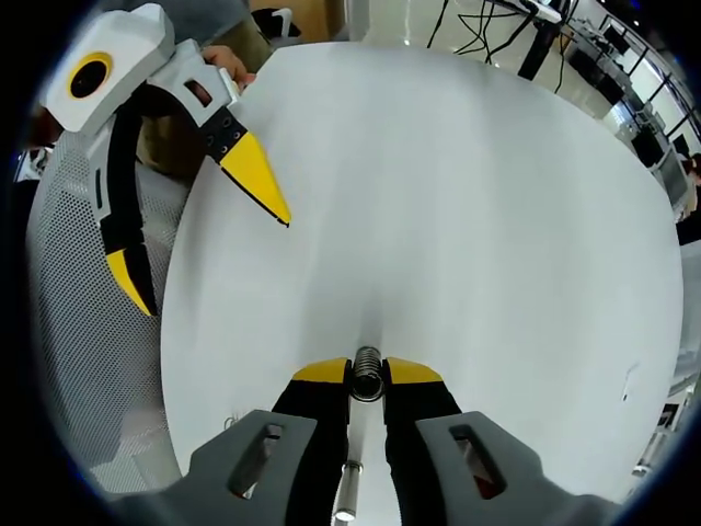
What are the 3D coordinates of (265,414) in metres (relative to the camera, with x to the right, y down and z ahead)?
(-0.030, 0.049, 0.056)

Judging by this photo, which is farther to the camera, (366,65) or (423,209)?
(366,65)

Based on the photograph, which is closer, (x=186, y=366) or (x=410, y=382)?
(x=410, y=382)

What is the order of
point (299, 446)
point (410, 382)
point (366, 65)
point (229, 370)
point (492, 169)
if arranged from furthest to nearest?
point (366, 65), point (492, 169), point (229, 370), point (410, 382), point (299, 446)

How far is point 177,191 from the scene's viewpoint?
174 millimetres

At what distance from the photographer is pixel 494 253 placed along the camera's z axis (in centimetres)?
15.2

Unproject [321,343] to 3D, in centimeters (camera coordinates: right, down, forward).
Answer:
(-2.5, 5.5, 14.2)

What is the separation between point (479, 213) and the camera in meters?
0.16

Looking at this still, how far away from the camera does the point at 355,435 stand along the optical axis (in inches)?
4.95

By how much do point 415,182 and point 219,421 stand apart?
25.0 cm

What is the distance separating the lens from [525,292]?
144 millimetres

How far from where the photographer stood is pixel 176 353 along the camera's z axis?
0.14 m

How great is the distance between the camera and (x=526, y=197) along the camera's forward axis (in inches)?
6.36

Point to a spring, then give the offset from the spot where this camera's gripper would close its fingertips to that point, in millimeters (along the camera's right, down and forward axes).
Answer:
(367, 373), offset (-1, -8, -25)

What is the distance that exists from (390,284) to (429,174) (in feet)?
0.30

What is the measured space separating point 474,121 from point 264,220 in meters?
0.22

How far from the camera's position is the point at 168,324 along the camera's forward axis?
0.15 meters

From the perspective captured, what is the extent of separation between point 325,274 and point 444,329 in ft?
0.28
